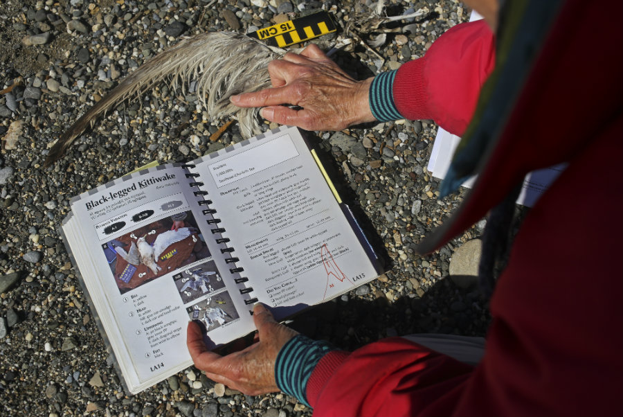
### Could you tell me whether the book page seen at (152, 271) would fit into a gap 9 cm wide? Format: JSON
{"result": false}

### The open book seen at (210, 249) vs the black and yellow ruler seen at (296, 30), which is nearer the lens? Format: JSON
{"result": "open book"}

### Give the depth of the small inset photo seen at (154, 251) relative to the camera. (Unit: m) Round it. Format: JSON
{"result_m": 0.69}

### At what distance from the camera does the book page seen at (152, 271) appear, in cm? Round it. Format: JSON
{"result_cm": 69}

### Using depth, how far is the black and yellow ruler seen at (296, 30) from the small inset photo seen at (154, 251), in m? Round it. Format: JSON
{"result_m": 0.35}

